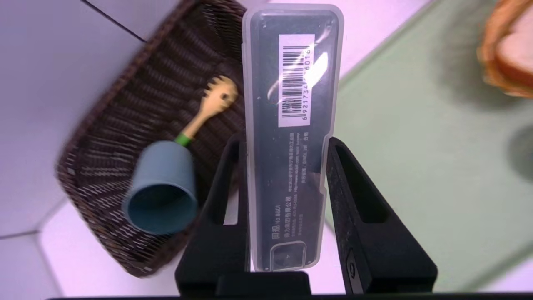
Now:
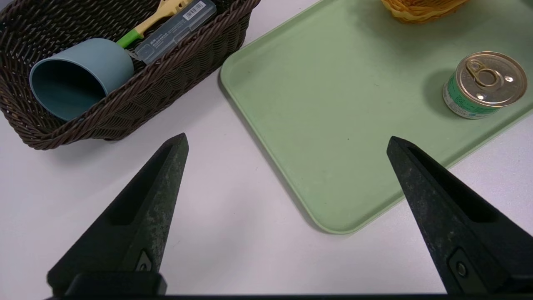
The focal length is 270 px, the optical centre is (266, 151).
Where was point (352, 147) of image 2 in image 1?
[428, 225]
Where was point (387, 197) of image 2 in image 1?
[471, 279]
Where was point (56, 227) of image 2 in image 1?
out of view
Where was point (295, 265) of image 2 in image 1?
out of view
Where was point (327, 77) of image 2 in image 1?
[392, 144]
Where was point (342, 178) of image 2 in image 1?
hidden
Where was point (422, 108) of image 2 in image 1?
[508, 177]
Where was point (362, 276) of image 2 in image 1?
out of view
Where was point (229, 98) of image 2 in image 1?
hidden
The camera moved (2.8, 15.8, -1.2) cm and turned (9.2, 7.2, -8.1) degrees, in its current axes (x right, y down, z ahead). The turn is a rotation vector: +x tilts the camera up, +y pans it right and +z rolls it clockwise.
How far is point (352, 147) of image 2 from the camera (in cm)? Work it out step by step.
Match in image 1: (428, 225)
Lens distortion: small
With the camera's turn undone = (428, 225) rotated by (-9.2, -7.2, 8.1) degrees = (379, 288)
Shift in y = 288 - 147 = 141 px
Pixels from centre = 288 - 151 = 137 px
Depth = (focal length · move down - pixels from centre · move ahead) / shift = (270 · 15.8 - 137 · (-1.2)) / 141 = (4266 - (-164.4)) / 141 = 4430.4 / 141 = 31.4 cm
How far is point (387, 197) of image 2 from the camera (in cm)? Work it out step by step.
Match in image 1: (471, 279)
Lens distortion: small
With the camera's turn undone = (471, 279) rotated by (-9.2, -7.2, 8.1) degrees = (416, 350)
Shift in y = 350 - 197 = 153 px
Pixels from centre = 350 - 151 = 199 px
Depth = (focal length · move down - pixels from centre · move ahead) / shift = (270 · 15.8 - 199 · (-1.2)) / 153 = (4266 - (-238.8)) / 153 = 4504.8 / 153 = 29.4 cm
